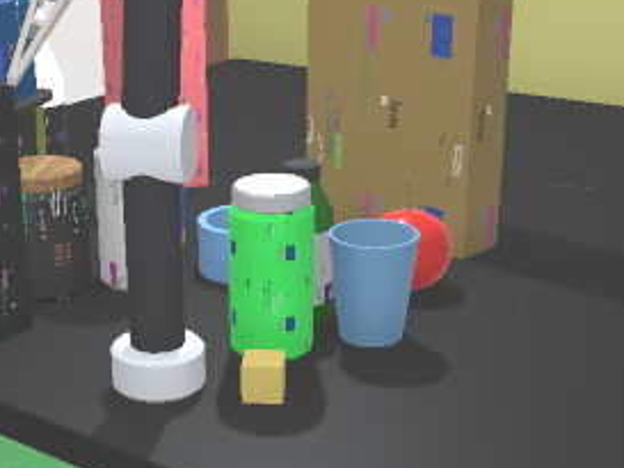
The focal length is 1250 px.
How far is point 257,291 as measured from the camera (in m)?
0.946

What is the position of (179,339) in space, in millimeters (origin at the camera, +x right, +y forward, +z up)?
(-96, 909, -77)

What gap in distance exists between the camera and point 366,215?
49.54 inches

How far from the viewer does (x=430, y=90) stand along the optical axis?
3.842 ft

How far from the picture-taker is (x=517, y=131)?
1639 mm

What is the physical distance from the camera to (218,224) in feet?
3.882

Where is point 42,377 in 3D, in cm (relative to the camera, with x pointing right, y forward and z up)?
(-20.6, 94.0, -11.0)

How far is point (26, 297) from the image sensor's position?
1019mm

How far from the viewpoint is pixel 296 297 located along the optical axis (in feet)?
3.126

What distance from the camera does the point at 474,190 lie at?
1.180m

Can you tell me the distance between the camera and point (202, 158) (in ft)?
4.613

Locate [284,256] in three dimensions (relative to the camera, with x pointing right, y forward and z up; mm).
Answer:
(-21, 937, -17)
